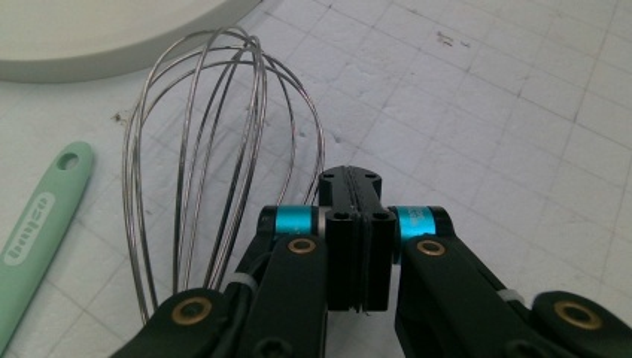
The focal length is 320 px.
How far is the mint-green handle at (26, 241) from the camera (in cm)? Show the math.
True size: about 1.5 cm
Opposite edges: (11, 234), (54, 255)
Apparent size = sqrt((54 - 11)^2 + (255 - 234)^2) = 48 px
Depth = focal length * true size / apparent size = 320 * 1.5 / 48 = 10.0 cm
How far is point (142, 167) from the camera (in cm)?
12.3
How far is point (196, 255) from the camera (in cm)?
11.1
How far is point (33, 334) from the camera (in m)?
0.101
